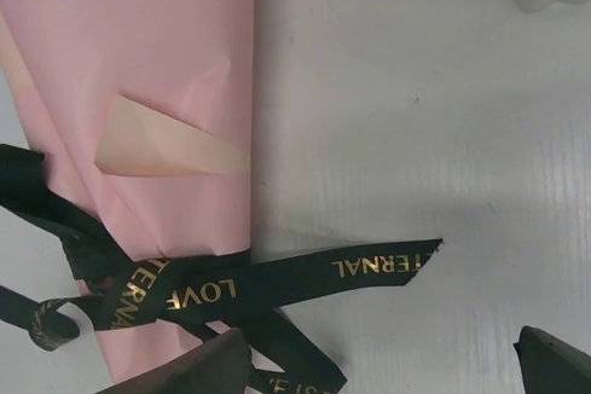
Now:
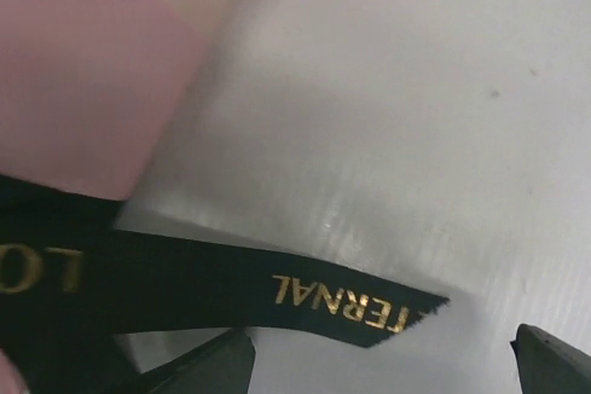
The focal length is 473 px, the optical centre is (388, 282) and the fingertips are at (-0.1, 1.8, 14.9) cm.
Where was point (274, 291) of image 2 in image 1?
[337, 271]
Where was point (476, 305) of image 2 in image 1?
[463, 233]
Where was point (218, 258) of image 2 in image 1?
[300, 262]
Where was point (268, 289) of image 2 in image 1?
[333, 271]
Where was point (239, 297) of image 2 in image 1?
[321, 279]
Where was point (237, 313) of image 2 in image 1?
[324, 288]
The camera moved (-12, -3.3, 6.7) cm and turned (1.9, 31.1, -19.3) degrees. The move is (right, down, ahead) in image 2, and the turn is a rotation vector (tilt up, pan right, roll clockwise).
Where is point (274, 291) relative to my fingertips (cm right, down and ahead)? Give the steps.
Match in image 1: (337, 271)
Lens distortion: small
With the camera's turn undone = (337, 271) rotated by (-1.9, -31.1, 19.3) degrees = (41, 215)
Parallax in x = 41 - 274 = -233 px
Pixels from centre = 41 - 388 = -347 px
Depth = (focal length * move right - pixels from centre * move ahead) / parallax = (473 * (-12) - (-347) * 6.7) / (-233) = (-5676 - (-2324.9)) / (-233) = -3351.1 / (-233) = 14.4 cm
Right of the camera = (x - centre x) * depth / focal length = (274 - 388) * 14.4 / 473 = -3.5 cm
Down from the camera = (y - centre y) * depth / focal length = (291 - 282) * 14.4 / 473 = 0.3 cm
From the fingertips = (right, down, depth) - fingertips = (-3.5, 0.3, 14.4) - (-0.1, 1.8, 14.9) = (-3.4, -1.5, -0.5) cm
Between the fingers? maybe
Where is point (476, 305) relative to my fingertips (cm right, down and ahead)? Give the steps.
Match in image 1: (463, 233)
Lens distortion: small
With the camera's turn undone = (463, 233) rotated by (-1.9, -31.1, 19.3) degrees = (212, 230)
Parallax in x = 212 - 476 = -264 px
Pixels from centre = 212 - 388 = -176 px
Depth = (focal length * move right - pixels from centre * move ahead) / parallax = (473 * (-12) - (-176) * 6.7) / (-264) = (-5676 - (-1179.2)) / (-264) = -4496.8 / (-264) = 17.0 cm
Right of the camera = (x - centre x) * depth / focal length = (476 - 388) * 17.0 / 473 = 3.2 cm
Down from the camera = (y - centre y) * depth / focal length = (305 - 282) * 17.0 / 473 = 0.8 cm
From the fingertips = (right, down, depth) - fingertips = (3.2, 0.8, 17.0) - (-0.1, 1.8, 14.9) = (3.3, -1.0, 2.1) cm
Between the fingers? no
